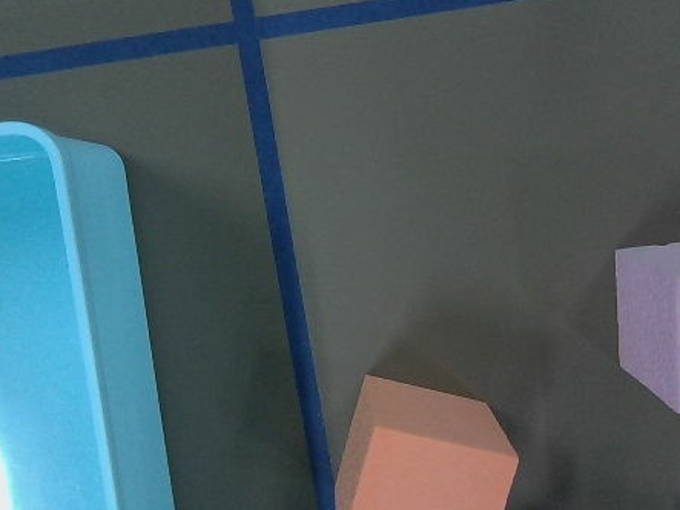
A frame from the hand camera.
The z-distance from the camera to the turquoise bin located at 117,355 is 11.0 in.
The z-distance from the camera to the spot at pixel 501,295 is 13.7 in.
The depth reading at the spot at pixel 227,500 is 14.3 in.
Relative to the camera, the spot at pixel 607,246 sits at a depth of 13.5 in.
